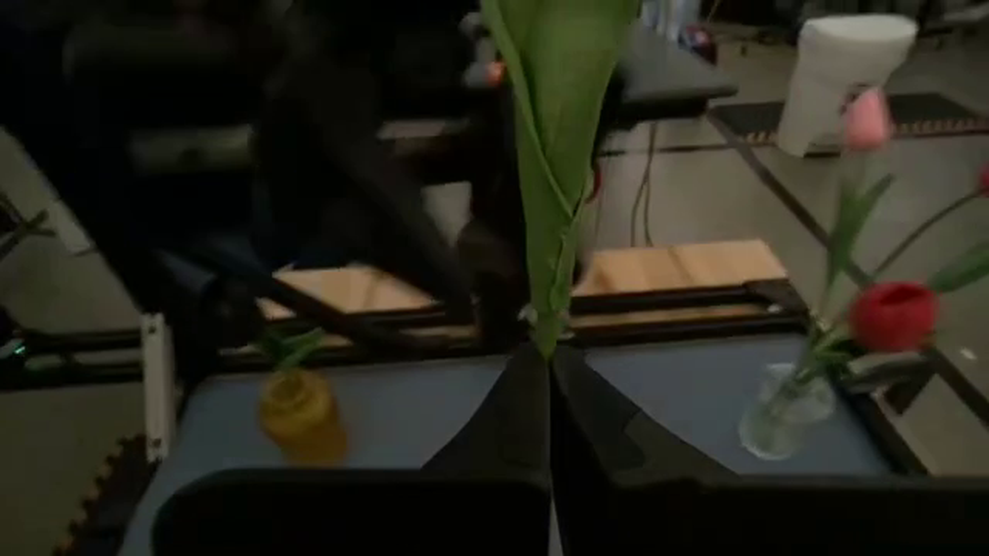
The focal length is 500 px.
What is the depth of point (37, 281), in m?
2.030
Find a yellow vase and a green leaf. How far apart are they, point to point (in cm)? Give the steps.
Yellow vase: pixel (297, 411), depth ≈ 46.2 cm
Green leaf: pixel (966, 269), depth ≈ 36.3 cm
Offset across the image ≈ 54.3 cm
Depth offset = 46.2 − 36.3 = 9.9 cm
Distance = √(offset across the image² + depth offset²) = √(54.3² + 9.9²) = 55.2 cm
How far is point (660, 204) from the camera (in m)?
2.264
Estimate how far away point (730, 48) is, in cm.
370.8
